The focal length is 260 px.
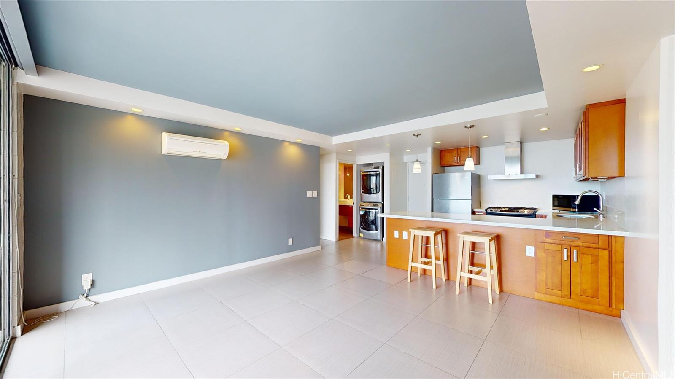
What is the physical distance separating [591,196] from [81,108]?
7.23 metres

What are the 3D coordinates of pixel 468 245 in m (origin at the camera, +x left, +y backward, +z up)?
(-1.59, -3.14, -0.68)

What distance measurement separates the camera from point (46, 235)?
255 centimetres

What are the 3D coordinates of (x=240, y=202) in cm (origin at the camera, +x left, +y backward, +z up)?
(152, -404, -21)

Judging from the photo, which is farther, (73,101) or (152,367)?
(73,101)

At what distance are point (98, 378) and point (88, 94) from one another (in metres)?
2.51

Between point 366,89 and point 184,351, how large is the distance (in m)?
2.89

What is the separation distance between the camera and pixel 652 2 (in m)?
1.21

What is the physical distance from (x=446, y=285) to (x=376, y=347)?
175 cm

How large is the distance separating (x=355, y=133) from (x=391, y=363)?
379 centimetres

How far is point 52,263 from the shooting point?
8.48 feet

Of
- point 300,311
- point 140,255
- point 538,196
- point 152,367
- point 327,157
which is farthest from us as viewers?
point 327,157

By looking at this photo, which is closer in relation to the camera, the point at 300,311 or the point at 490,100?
the point at 300,311

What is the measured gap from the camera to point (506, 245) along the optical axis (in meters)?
3.13

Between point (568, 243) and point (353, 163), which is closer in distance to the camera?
point (568, 243)

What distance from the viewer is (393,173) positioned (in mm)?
6195

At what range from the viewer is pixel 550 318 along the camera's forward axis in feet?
7.96

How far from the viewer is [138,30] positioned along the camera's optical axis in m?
1.80

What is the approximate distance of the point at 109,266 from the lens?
2.88 meters

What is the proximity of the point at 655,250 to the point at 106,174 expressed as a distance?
4.77 m

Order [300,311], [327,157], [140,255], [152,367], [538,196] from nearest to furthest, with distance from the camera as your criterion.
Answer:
1. [152,367]
2. [300,311]
3. [140,255]
4. [538,196]
5. [327,157]

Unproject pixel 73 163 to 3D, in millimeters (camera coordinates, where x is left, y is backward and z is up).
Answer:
(2765, -2707, 270)

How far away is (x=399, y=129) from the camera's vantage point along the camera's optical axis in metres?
4.18
